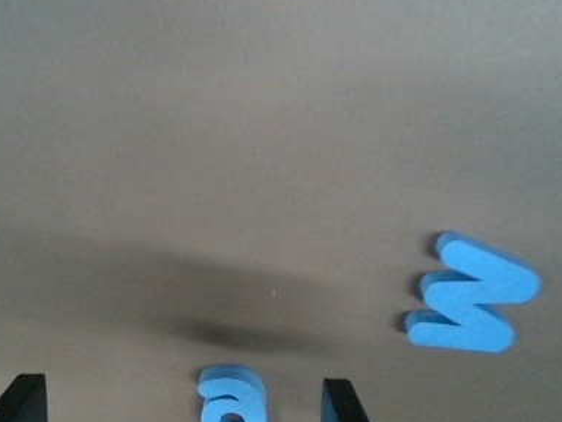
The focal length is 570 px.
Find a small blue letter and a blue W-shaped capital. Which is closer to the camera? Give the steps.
Small blue letter: at (233, 390), depth ≈ 19.9 cm
Blue W-shaped capital: at (486, 277), depth ≈ 17.1 cm
Depths: 17.1 < 19.9
Closer to the camera: blue W-shaped capital
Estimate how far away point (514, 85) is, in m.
0.156
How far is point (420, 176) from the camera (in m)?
0.169
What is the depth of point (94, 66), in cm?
17.1
